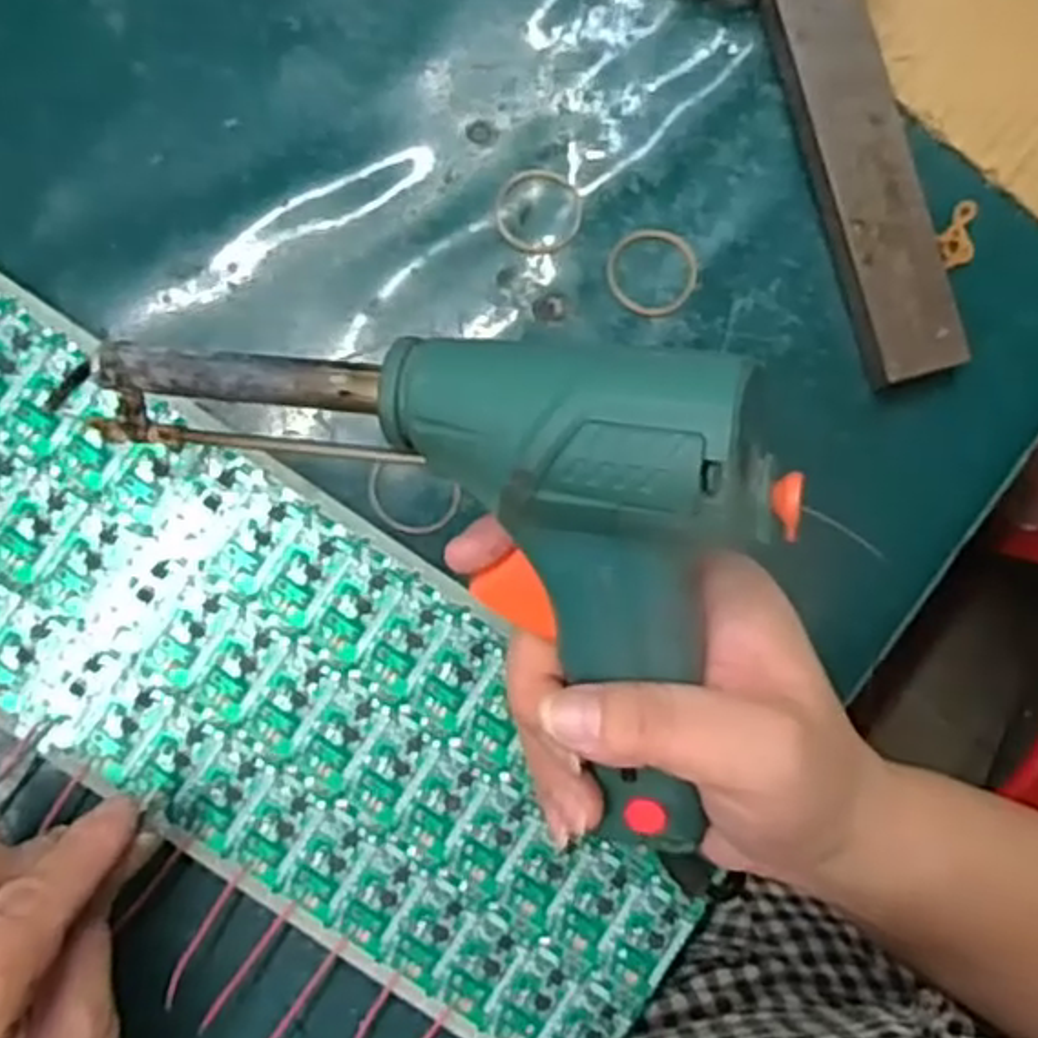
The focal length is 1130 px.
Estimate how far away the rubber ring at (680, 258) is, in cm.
38.2
